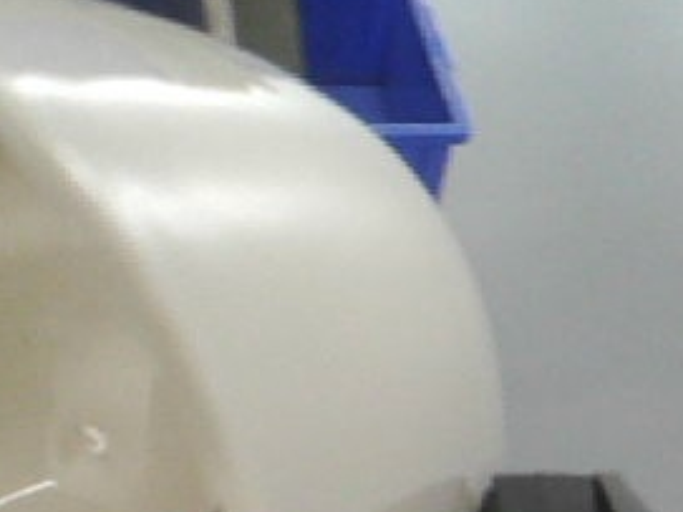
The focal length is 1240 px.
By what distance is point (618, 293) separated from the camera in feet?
4.862

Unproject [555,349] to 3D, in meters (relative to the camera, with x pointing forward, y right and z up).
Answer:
(1.430, 0.247, -0.108)

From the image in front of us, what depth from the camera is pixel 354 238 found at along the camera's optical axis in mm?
110

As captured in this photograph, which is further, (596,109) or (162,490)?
(596,109)

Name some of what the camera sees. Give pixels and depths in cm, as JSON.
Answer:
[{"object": "small blue crate", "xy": [381, 64], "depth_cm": 147.6}]

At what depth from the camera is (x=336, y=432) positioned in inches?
3.61

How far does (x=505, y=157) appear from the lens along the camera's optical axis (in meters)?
1.687

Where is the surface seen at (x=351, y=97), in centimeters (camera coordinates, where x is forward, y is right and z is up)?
(151.7, 1.2, 19.5)

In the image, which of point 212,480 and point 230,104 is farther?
point 230,104

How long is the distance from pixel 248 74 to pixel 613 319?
1.369m

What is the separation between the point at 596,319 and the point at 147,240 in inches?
55.65

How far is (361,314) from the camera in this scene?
0.103 metres

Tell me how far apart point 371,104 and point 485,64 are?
42.1cm

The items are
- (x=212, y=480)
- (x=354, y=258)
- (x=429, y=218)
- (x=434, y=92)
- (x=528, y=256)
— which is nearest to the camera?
(x=212, y=480)

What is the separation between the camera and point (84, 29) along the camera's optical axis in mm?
104

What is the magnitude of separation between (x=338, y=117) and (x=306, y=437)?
60 millimetres

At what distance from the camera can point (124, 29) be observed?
0.113 m

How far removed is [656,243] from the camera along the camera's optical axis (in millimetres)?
1539
